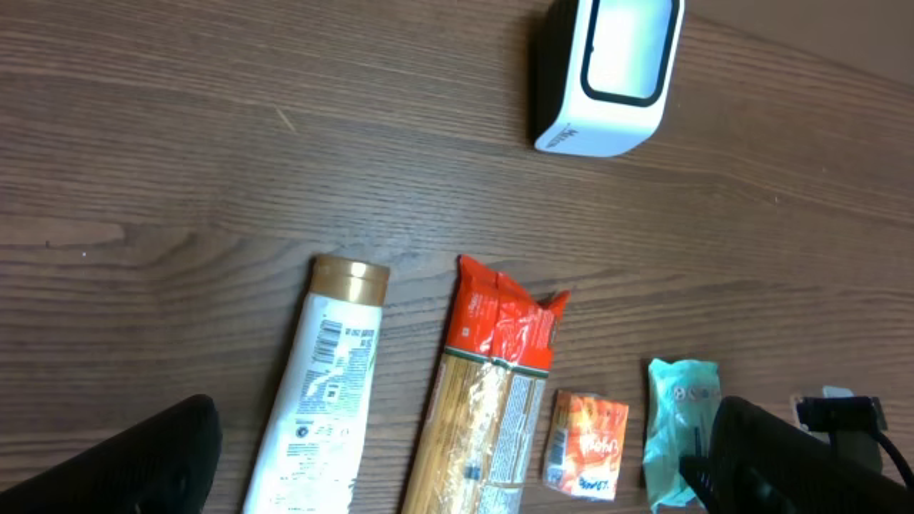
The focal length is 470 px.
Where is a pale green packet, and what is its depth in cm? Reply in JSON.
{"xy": [683, 380], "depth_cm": 41.5}
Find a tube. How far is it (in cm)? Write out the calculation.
Position in the image: (306, 469)
Opposite edges: (282, 381), (367, 404)
Apparent span = √((367 - 282)² + (404 - 381)²) = 88 px
Real span ≈ 5.5 cm
Distance from the camera = focal length · real span / apparent span = 470 · 5.5 / 88 = 29.4 cm
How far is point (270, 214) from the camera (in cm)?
31.4
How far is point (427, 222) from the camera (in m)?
0.35
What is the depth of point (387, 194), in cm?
34.2
